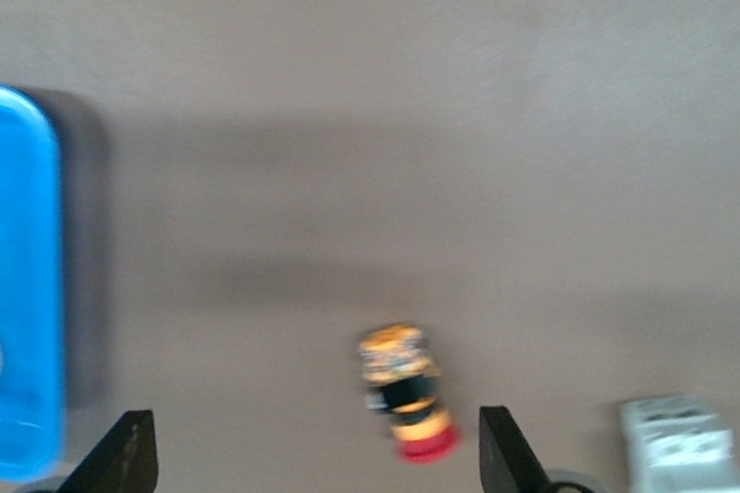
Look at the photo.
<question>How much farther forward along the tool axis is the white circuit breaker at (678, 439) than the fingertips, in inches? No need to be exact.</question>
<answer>Roughly 5 inches</answer>
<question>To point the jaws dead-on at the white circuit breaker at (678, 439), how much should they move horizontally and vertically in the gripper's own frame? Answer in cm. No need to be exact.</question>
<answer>19 centimeters to the right and 7 centimeters down</answer>
